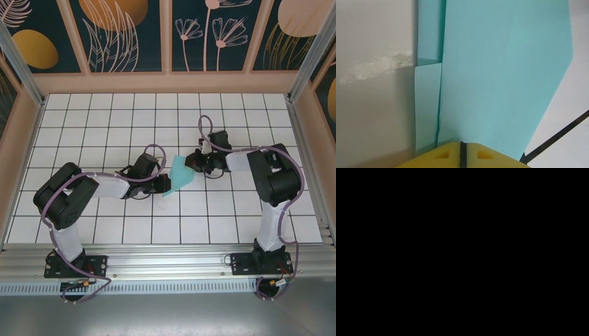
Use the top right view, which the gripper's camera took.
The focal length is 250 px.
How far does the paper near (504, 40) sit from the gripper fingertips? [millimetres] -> 54
